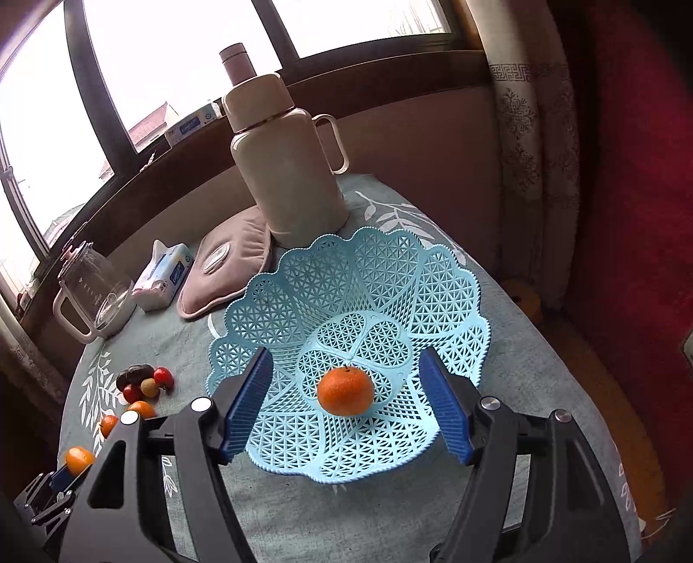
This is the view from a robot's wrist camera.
- I need to know which is nearer the camera, the spot at 324,64 or the spot at 286,380. Format: JSON
- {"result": "spot at 286,380"}
- What is the distance between the spot at 231,243 and the spot at 286,380, measured point to point? I need it in mm. A rough figure will do. Format: JSON
- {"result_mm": 231}
- Say the depth of the spot at 513,356. I need it in mm. A rough figure will do. Format: JSON
- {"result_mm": 168}
- What's the depth of the spot at 299,309 in this frame? I need it in mm. A rough figure will do. Format: JSON
- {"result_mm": 264}
- From this vantage point, how far off is the spot at 393,464? I need it in mm. A rough figure will do. Format: JSON
- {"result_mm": 108}
